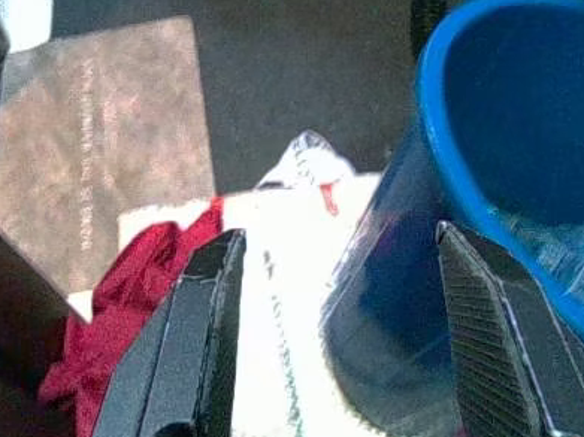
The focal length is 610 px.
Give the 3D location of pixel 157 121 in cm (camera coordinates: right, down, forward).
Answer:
(-23.2, -16.6, 103.3)

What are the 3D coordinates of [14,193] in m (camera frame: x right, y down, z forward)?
(-0.456, -0.041, 0.982)

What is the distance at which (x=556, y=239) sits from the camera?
0.553 meters

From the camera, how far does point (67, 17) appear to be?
3.926 ft

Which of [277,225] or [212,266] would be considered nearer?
[212,266]

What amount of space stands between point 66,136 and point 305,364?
0.663 meters

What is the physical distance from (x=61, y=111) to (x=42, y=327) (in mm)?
662

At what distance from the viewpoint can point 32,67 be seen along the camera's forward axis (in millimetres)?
1129

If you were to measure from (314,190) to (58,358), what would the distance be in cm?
32.7

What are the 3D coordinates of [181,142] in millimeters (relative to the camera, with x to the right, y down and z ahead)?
(-185, -126, 1005)

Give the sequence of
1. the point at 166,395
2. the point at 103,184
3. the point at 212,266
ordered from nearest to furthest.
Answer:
the point at 166,395
the point at 212,266
the point at 103,184

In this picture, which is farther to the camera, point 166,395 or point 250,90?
point 250,90

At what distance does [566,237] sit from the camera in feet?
1.820

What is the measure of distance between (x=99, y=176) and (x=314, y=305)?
517mm

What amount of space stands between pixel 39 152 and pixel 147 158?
19.5cm

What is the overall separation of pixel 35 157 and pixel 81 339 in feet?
1.870

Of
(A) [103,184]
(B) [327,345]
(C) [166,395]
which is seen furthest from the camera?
(A) [103,184]

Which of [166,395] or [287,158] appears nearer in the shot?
[166,395]

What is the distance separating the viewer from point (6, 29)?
117.1 centimetres

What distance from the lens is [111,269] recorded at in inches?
24.43

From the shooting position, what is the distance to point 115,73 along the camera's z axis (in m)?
1.102

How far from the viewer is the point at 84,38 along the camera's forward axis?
1.160m

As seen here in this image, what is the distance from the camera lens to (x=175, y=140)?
1.009 metres
